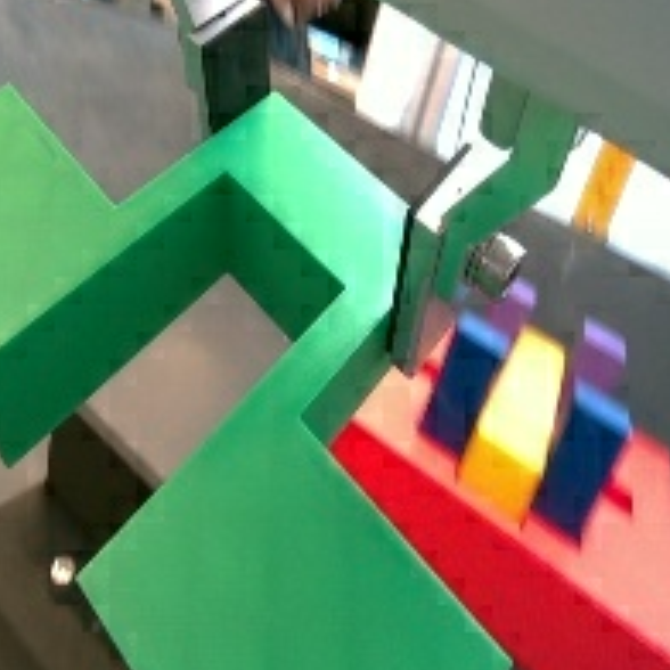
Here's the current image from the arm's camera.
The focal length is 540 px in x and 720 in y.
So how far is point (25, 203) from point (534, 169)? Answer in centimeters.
approximately 10.7 cm
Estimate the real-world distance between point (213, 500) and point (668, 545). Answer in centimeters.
approximately 34.6 cm
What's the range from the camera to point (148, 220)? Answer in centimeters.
approximately 12.2 cm
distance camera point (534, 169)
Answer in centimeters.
approximately 9.0 cm
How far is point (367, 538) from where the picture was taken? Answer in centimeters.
approximately 9.2 cm
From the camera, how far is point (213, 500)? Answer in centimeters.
approximately 9.4 cm
